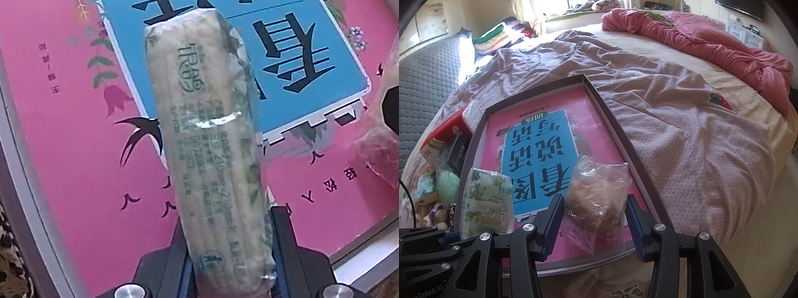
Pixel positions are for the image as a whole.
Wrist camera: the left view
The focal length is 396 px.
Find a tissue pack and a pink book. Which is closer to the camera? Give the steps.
Tissue pack: pixel (209, 143), depth ≈ 9.3 cm
Pink book: pixel (49, 28), depth ≈ 15.3 cm
Comparison: 9.3 < 15.3
Closer to the camera: tissue pack
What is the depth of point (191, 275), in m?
0.089
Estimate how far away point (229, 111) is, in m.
0.094
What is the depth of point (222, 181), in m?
0.091
